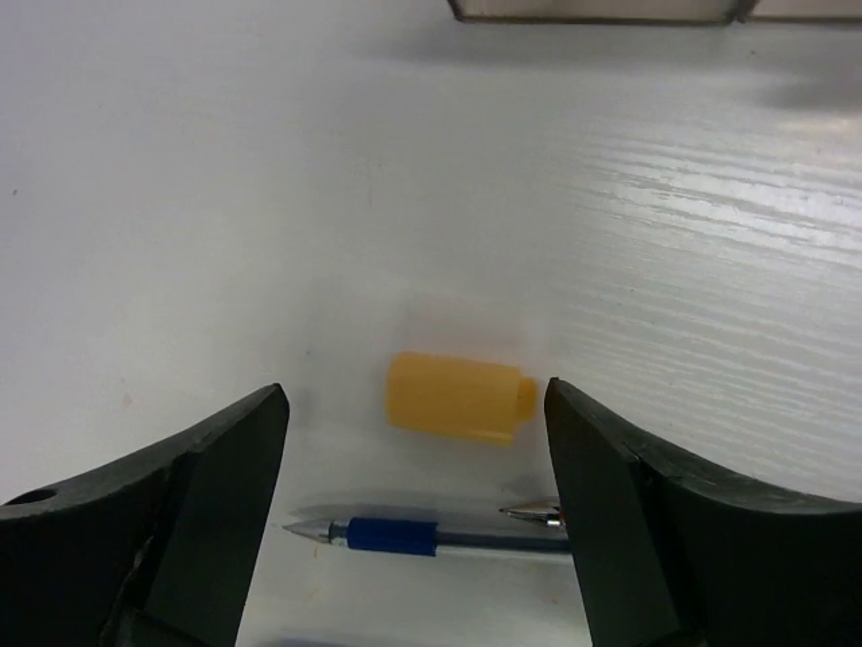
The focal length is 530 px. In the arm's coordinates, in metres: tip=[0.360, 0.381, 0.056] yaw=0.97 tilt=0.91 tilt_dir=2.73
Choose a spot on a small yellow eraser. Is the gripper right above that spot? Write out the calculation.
Small yellow eraser: pixel (450, 396)
Spot straight below the gripper: (422, 393)
Offset right in the image ≈ 0.008 m
Offset up in the image ≈ -0.001 m
Image right, in the arm's axes = (cos(yaw), sin(yaw)) = (cos(0.97), sin(0.97)) = (0.565, 0.825)
Image up, in the arm's axes = (-sin(yaw), cos(yaw)) = (-0.825, 0.565)
Move = offset right × image right + offset up × image up = 0.008 × (0.565, 0.825) + (-0.001) × (-0.825, 0.565) = (0.005, 0.006) m
New position = tip + move = (0.360, 0.381) + (0.005, 0.006) = (0.365, 0.387) m
Length of the move = √(0.005² + 0.006²) = 0.008 m
Lined up (within 0.02 m)? 0.008 < 0.02, so yes
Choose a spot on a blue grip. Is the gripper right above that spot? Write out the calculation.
Blue grip: pixel (384, 535)
Spot straight below the gripper: (422, 393)
Offset right in the image ≈ -0.016 m
Offset up in the image ≈ -0.046 m
Image right, in the arm's axes = (cos(yaw), sin(yaw)) = (cos(0.97), sin(0.97)) = (0.565, 0.825)
Image up, in the arm's axes = (-sin(yaw), cos(yaw)) = (-0.825, 0.565)
Move = offset right × image right + offset up × image up = -0.016 × (0.565, 0.825) + (-0.046) × (-0.825, 0.565) = (0.029, -0.039) m
New position = tip + move = (0.360, 0.381) + (0.029, -0.039) = (0.389, 0.342) m
Length of the move = √(0.029² + (-0.039)²) = 0.049 m
Lined up (within 0.02 m)? 0.049 ≥ 0.02, so no
